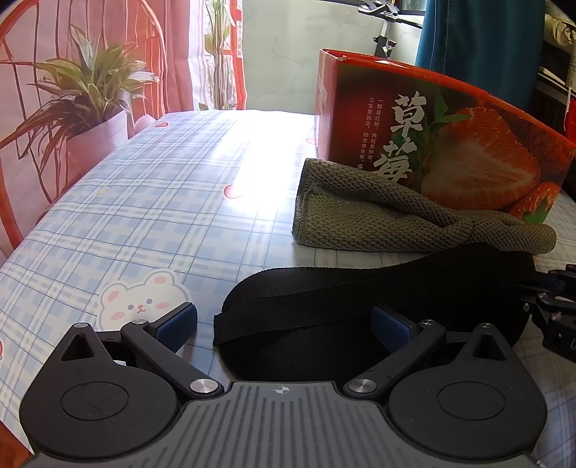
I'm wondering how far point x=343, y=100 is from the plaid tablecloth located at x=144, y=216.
19.7 centimeters
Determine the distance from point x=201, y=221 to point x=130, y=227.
6.7 centimeters
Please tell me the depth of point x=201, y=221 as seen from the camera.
22.0 centimeters
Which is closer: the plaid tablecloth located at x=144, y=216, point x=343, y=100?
point x=343, y=100
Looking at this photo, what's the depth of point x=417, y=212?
20.0 centimeters
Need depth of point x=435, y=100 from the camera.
16.6 centimeters
